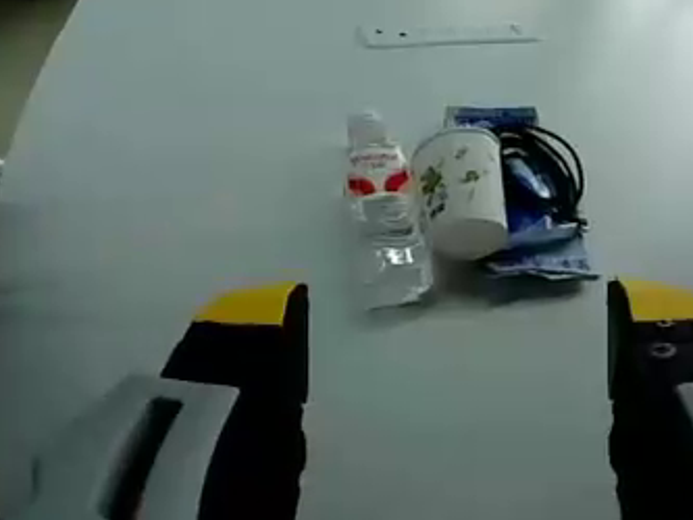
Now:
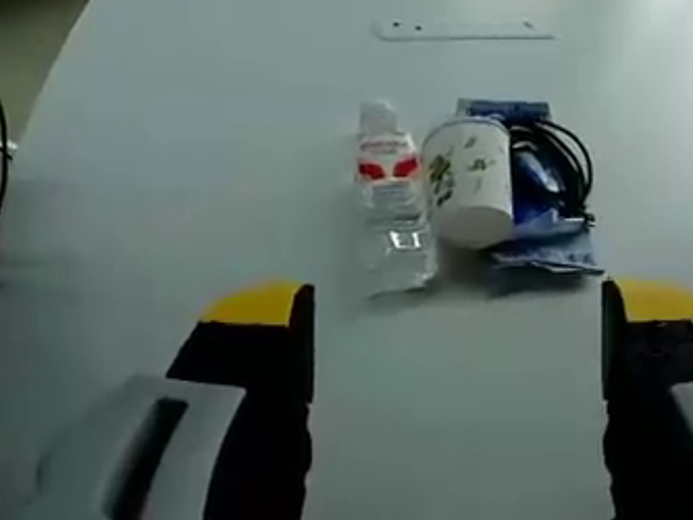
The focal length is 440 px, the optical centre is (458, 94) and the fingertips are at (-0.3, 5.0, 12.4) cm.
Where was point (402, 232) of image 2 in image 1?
[395, 248]
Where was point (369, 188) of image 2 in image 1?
[359, 202]
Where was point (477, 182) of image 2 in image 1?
[470, 193]
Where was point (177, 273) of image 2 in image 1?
[168, 289]
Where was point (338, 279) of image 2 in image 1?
[332, 292]
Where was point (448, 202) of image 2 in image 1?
[441, 215]
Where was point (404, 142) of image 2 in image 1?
[394, 155]
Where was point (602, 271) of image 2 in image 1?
[597, 275]
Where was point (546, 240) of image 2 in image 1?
[540, 247]
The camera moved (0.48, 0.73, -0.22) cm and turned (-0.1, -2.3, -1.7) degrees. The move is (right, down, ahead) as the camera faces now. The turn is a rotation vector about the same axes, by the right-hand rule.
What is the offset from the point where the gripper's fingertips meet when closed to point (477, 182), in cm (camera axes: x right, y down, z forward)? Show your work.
Same point in image 1: (470, 193)
Lens distortion: too large to triangulate
Depth by eye: about 29.5 cm
Right of the camera = (x - centre x) * depth / focal length = (477 - 458) * 29.5 / 440 = 1.3 cm
Down from the camera = (y - centre y) * depth / focal length = (182 - 94) * 29.5 / 440 = 5.9 cm
Offset = (right, down, depth) - fingertips = (1.3, 5.9, 29.5) - (-0.3, 5.0, 12.4) = (1.6, 0.9, 17.1) cm
Between the fingers? no
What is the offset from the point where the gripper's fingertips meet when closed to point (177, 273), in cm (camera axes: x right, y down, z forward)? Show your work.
Same point in image 1: (168, 289)
Lens distortion: too large to triangulate
Depth by eye: about 25.2 cm
Right of the camera: about -20.4 cm
Down from the camera: about 13.0 cm
Offset = (right, down, depth) - fingertips = (-20.4, 13.0, 25.2) - (-0.3, 5.0, 12.4) = (-20.1, 8.0, 12.8) cm
Between the fingers? no
